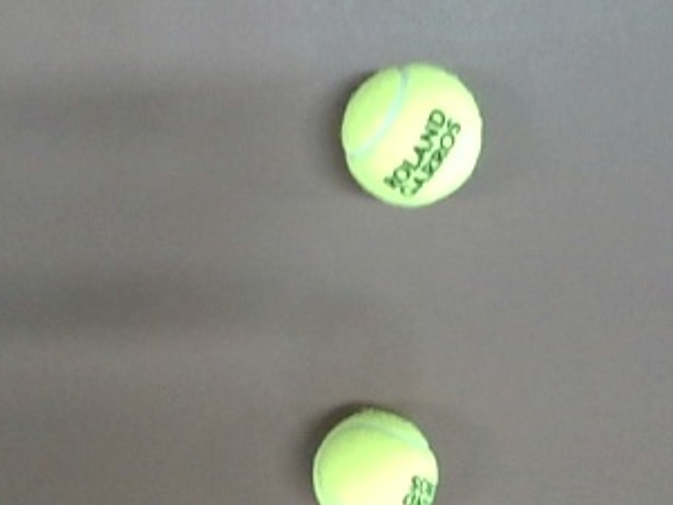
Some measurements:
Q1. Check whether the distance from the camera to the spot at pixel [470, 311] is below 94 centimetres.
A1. yes

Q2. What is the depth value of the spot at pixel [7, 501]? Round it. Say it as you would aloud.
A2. fifty centimetres

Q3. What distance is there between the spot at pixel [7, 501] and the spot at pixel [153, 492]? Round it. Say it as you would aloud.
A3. nine centimetres

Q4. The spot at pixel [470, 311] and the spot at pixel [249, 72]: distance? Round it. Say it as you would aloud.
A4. eighteen centimetres

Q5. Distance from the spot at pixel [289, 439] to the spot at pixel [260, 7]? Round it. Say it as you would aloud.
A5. twenty-four centimetres

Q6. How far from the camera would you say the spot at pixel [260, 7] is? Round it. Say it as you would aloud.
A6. forty-four centimetres

